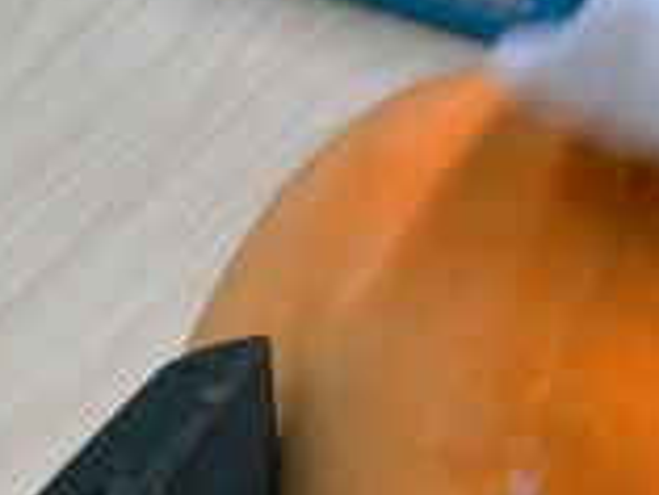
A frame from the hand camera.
further back: the surface at (535, 10) or the surface at (48, 295) = the surface at (535, 10)
depth of the surface at (400, 73) = 28.8 cm
the surface at (535, 10) ↔ the surface at (287, 362) distance = 21.5 cm
viewer distance to the surface at (417, 207) = 9.1 cm
true distance the surface at (413, 224) to the surface at (400, 73) = 20.5 cm
Euclidean the surface at (48, 295)–the surface at (396, 220) = 15.2 cm
